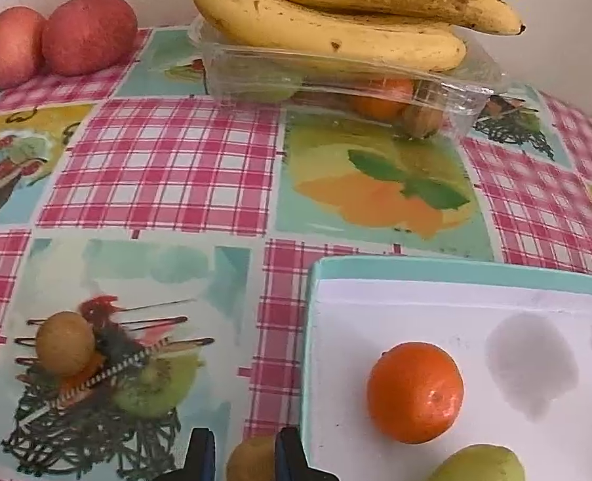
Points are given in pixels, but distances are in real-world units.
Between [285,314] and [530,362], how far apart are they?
11.8 cm

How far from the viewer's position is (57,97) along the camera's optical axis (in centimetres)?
26.1

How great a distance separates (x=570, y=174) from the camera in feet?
0.88

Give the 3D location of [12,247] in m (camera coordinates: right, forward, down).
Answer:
(-0.147, 0.175, -0.004)

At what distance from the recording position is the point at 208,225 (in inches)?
7.35

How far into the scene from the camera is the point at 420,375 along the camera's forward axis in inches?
4.81

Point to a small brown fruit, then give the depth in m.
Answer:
(251, 470), 0.113 m

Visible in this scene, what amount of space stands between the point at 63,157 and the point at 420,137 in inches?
8.65

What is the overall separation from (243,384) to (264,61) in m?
0.16

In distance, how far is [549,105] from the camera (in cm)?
32.4

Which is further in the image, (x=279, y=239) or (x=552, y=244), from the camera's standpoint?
(x=552, y=244)

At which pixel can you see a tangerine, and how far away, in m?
(415, 392), 0.120 m

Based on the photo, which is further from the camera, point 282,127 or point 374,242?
point 282,127

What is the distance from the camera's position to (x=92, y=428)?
0.13m

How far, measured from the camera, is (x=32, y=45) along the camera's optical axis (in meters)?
0.26

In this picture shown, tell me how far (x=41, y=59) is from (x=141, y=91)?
0.393ft

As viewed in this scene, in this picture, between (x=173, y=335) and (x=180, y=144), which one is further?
(x=180, y=144)

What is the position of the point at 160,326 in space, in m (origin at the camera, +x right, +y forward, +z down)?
(-0.057, 0.159, 0.035)

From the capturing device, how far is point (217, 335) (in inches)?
6.27
